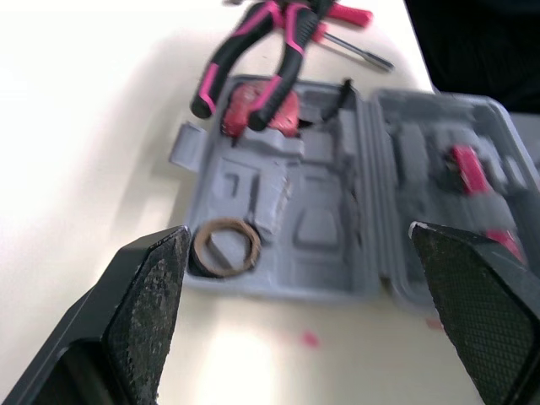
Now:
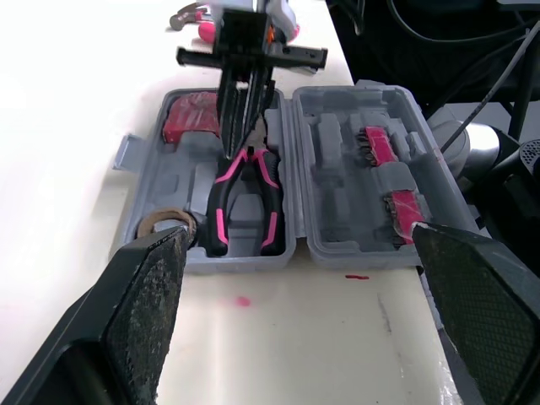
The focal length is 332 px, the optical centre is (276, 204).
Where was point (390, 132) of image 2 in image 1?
[482, 155]
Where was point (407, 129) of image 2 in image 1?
[502, 154]
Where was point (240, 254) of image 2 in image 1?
[310, 283]
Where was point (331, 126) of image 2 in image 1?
[414, 140]
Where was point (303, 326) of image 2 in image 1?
[378, 377]
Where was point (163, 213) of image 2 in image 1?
[222, 222]
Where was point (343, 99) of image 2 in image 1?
[427, 108]
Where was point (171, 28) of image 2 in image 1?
[229, 1]
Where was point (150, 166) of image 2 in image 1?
[208, 163]
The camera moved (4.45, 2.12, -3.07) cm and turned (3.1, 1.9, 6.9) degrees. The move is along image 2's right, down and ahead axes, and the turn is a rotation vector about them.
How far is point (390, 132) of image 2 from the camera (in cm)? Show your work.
In image 1: (482, 155)
Lens distortion: small
Without the rotation = (482, 155) rotated by (-3.1, -1.9, -6.9) degrees = (459, 151)
Disparity in x = 459 − 390 = 69 px
Pixels from centre = 459 − 276 = 183 px
Depth = (focal length × move right − pixels from centre × move ahead) ÷ disparity = (332 × 4.45 − 183 × (-3.07)) ÷ 69 = (1477.4 − (-561.81)) ÷ 69 = 2039.21 ÷ 69 = 29.6 cm
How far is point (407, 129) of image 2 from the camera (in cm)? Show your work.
In image 1: (502, 154)
Lens distortion: small
Without the rotation = (502, 154) rotated by (-3.1, -1.9, -6.9) degrees = (478, 148)
Disparity in x = 478 − 407 = 71 px
Pixels from centre = 478 − 276 = 202 px
Depth = (focal length × move right − pixels from centre × move ahead) ÷ disparity = (332 × 4.45 − 202 × (-3.07)) ÷ 71 = (1477.4 − (-620.14)) ÷ 71 = 2097.54 ÷ 71 = 29.5 cm
